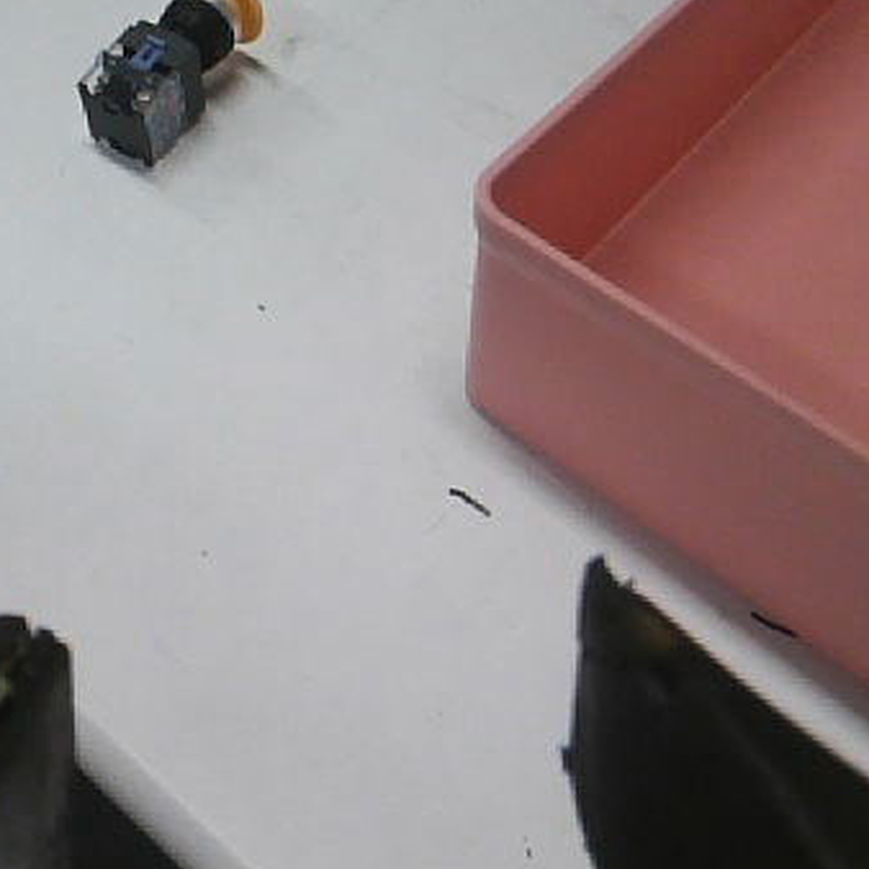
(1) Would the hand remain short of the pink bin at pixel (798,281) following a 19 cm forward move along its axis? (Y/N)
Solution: Y
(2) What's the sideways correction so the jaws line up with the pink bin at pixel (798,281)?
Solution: 176 mm to the right
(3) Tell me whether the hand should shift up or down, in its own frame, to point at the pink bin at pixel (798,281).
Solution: down
